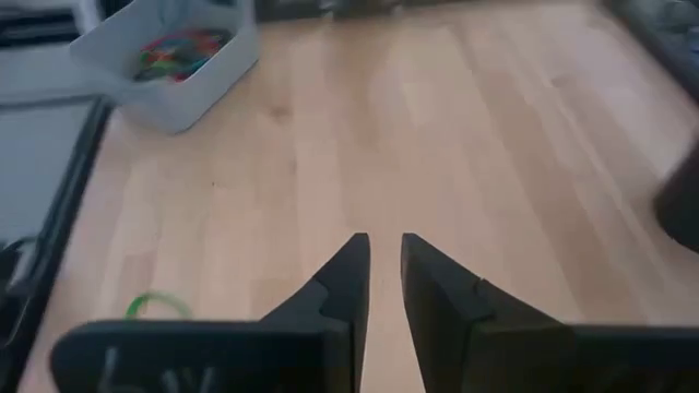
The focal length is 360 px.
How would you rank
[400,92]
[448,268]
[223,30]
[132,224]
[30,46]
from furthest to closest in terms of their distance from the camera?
[30,46] > [223,30] > [400,92] > [132,224] > [448,268]

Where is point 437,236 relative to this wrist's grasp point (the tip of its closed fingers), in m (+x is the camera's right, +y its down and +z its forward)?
(0.074, 0.020, 0.233)

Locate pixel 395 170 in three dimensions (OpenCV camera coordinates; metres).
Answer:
(0.050, -0.027, 0.385)

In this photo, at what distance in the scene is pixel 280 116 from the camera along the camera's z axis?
435 mm

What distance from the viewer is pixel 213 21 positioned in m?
0.494

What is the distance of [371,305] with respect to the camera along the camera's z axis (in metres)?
0.309

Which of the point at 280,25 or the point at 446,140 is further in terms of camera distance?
the point at 280,25

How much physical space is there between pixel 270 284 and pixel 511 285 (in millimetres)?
216

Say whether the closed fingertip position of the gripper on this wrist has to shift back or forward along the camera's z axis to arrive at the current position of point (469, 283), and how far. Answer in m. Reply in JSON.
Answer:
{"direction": "back", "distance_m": 0.036}

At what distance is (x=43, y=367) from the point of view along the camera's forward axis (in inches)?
1.34

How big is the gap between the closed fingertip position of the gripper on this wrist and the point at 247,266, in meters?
0.251

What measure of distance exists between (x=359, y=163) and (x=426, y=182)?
7.5cm

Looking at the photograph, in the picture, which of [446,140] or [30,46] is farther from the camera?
[30,46]

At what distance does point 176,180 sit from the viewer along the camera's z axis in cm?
38.8

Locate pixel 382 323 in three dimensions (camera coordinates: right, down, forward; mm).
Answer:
(28, 108, 300)

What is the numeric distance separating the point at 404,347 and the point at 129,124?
409 mm

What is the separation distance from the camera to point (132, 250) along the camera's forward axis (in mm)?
344

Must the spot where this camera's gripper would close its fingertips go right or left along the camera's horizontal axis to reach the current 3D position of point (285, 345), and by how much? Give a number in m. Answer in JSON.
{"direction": "left", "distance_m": 0.017}

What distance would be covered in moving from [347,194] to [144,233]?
0.683 feet

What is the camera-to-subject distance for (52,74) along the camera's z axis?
491 millimetres

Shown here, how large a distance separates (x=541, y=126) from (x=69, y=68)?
634mm

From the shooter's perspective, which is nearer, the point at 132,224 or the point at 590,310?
the point at 590,310

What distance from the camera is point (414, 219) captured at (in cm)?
35.3

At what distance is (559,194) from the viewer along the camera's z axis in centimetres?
36.2

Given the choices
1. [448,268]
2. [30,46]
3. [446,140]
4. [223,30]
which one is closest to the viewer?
[448,268]

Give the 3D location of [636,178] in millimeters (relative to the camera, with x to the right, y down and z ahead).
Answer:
(301, -18, 369)

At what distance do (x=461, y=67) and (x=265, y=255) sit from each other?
1.151 ft
